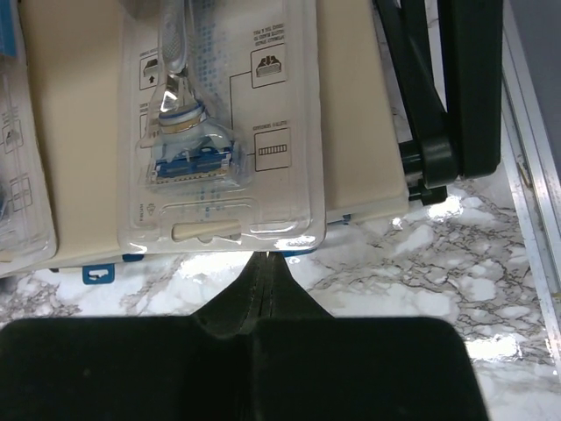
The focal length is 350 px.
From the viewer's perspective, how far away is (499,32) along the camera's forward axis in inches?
3.75

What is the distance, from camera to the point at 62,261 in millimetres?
186

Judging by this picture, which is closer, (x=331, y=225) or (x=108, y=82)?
(x=108, y=82)

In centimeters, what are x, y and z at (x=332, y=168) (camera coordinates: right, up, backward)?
(1.9, 1.6, -13.0)

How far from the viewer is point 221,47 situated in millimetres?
146

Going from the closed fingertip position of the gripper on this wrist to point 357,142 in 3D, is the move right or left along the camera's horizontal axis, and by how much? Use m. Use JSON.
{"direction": "right", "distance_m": 0.034}

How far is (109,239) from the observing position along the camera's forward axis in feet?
0.56

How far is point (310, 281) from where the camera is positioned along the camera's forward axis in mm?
374

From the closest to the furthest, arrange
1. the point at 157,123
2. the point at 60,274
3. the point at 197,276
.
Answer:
1. the point at 157,123
2. the point at 197,276
3. the point at 60,274

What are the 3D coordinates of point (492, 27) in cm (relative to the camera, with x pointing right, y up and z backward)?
(5.8, 5.1, -9.4)

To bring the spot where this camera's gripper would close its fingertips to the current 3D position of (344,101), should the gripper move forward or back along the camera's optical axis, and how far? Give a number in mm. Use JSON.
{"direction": "back", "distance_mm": 20}

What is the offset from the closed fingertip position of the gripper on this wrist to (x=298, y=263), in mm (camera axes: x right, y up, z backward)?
(23, -37, -230)

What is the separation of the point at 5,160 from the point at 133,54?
102 millimetres

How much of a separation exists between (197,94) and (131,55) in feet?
0.18

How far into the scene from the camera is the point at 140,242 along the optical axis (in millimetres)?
160

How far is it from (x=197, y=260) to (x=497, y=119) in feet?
1.22

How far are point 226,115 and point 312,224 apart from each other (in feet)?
0.19

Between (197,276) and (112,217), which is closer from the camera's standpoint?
(112,217)

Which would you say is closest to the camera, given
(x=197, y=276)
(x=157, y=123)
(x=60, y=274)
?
(x=157, y=123)

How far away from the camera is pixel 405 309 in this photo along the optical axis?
0.34 meters

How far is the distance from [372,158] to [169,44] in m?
0.09

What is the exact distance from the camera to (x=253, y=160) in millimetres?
139

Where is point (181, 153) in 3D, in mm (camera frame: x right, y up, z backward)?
(-43, 25, -145)

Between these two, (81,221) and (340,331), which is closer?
(340,331)

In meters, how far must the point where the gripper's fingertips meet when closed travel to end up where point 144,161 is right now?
0.07

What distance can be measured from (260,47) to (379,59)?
0.05 m

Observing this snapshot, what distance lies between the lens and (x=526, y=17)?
12.78 inches
